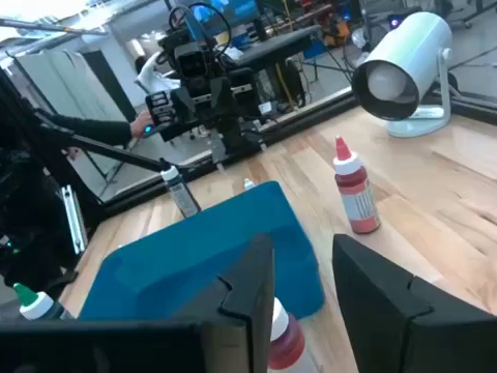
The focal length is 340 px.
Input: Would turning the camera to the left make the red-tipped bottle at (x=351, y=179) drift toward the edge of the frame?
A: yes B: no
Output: A
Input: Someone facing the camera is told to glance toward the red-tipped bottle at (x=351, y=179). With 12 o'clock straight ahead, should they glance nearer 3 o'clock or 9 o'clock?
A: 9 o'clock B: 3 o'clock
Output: A
